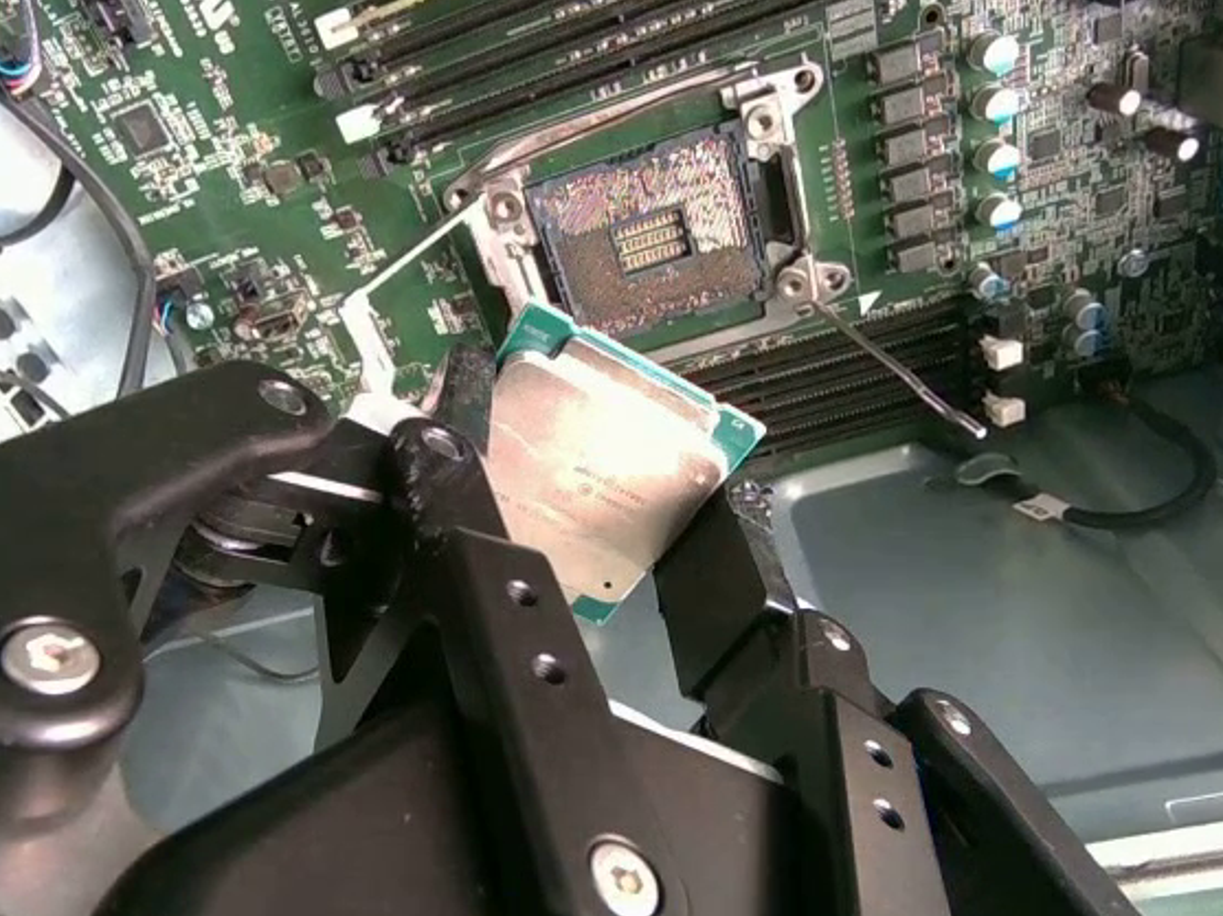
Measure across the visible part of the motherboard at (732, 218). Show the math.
Real size: about 30.0 cm
Opposite edges: (139, 218), (1215, 218)
Size in the image = 1215 - 139 = 1076 px
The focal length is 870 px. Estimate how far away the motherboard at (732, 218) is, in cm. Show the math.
Depth = focal length * real size / size in the image = 870 * 30.0 / 1076 = 24.3 cm
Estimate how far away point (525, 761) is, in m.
0.070
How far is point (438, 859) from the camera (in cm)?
6.6
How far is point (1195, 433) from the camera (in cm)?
24.2
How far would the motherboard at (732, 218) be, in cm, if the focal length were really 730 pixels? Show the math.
Depth = focal length * real size / size in the image = 730 * 30.0 / 1076 = 20.4 cm
